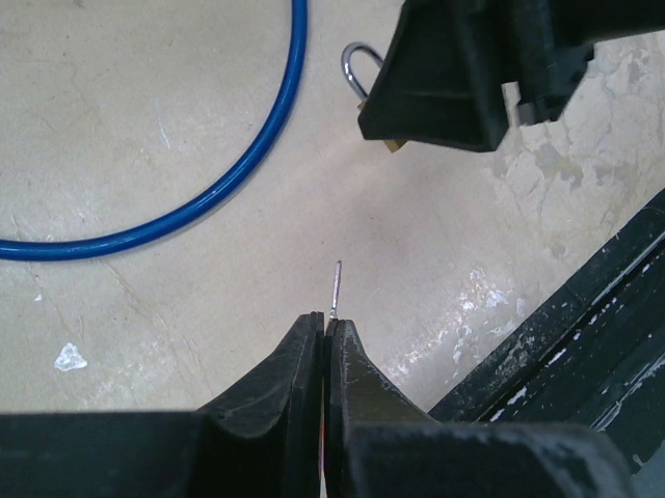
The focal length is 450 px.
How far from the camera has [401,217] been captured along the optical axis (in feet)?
1.076

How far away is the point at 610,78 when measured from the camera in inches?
14.90

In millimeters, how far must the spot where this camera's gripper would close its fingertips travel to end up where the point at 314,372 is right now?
44

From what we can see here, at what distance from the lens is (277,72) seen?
0.323 m

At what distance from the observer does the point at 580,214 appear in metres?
0.357

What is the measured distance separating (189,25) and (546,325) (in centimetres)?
34.3

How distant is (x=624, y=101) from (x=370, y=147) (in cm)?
24.0

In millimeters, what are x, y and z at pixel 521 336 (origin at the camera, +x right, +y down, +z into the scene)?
(144, 67, 334)

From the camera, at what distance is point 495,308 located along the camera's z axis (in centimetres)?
33.4

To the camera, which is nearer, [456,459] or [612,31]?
[456,459]

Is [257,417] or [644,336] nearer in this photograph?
[257,417]

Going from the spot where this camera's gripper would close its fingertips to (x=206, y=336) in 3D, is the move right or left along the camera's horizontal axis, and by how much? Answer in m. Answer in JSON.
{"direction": "left", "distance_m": 0.081}

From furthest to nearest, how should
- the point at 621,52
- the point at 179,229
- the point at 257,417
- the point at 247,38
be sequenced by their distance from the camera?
the point at 621,52 → the point at 247,38 → the point at 179,229 → the point at 257,417

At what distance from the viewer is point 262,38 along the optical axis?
0.324 meters

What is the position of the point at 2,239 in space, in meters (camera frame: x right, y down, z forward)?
(-0.201, -0.006, 0.279)

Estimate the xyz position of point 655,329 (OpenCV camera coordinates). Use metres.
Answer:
(0.265, 0.066, 0.351)

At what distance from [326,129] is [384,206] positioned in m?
0.070

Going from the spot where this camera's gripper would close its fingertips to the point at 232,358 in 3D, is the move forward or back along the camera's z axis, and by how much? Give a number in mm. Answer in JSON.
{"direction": "forward", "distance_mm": 147}

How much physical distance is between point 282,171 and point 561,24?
0.671 ft

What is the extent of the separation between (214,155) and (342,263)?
11.5 centimetres

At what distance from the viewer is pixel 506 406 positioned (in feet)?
1.058

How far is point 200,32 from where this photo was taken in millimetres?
316

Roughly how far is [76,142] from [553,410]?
384 mm

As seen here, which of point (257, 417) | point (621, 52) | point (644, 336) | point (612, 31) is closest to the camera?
point (257, 417)

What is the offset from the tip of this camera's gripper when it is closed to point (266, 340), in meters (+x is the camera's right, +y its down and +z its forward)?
(-0.043, 0.036, 0.152)

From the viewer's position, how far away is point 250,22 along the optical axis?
324 millimetres
